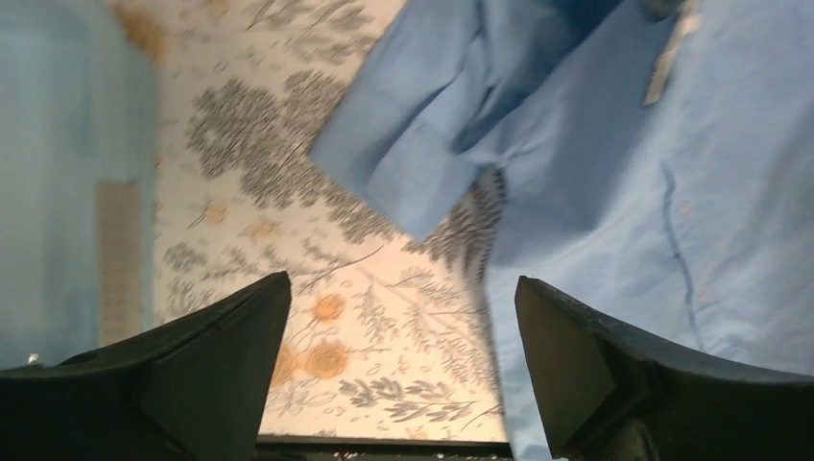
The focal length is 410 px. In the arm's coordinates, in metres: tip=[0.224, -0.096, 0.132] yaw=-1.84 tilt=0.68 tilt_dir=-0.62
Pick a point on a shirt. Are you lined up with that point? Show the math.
Shirt: at (657, 221)
Spot straight below the gripper: (354, 220)
Gap right in the image ~ 0.234 m
Gap up in the image ~ -0.012 m
Image right, in the arm's axes = (cos(yaw), sin(yaw)) = (cos(-1.84), sin(-1.84)) = (-0.266, -0.964)
Image up, in the arm's axes = (-sin(yaw), cos(yaw)) = (0.964, -0.266)
Move = gap right * image right + gap up * image up = 0.234 * (-0.266, -0.964) + (-0.012) * (0.964, -0.266) = (-0.074, -0.222) m
New position = tip + move = (0.224, -0.096) + (-0.074, -0.222) = (0.150, -0.318) m
Distance to move = sqrt((-0.074)**2 + (-0.222)**2) = 0.234 m
Lined up (within 0.02 m)? 0.234 >= 0.02, so no
